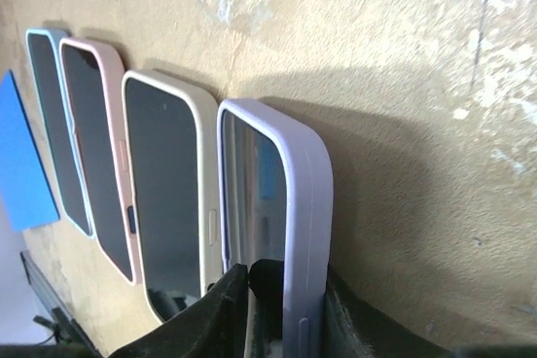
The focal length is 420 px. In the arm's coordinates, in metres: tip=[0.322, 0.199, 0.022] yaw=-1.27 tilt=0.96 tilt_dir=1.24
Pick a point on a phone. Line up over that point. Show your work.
Phone: at (91, 62)
Going straight down, the gripper lands at: (308, 260)
Offset right in the image ≈ -0.147 m
Offset up in the image ≈ 0.067 m
Image right, in the arm's axes = (cos(yaw), sin(yaw)) = (cos(-1.27), sin(-1.27)) = (0.296, -0.955)
Image up, in the arm's axes = (-sin(yaw), cos(yaw)) = (0.955, 0.296)
Move = offset right × image right + offset up × image up = -0.147 × (0.296, -0.955) + 0.067 × (0.955, 0.296) = (0.020, 0.160) m
Goal = tip + move = (0.322, 0.199) + (0.020, 0.160) = (0.342, 0.359) m
Distance to move = √(0.020² + 0.160²) = 0.161 m
Lined up before moving (within 0.02 m)? 0.161 ≥ 0.02, so no
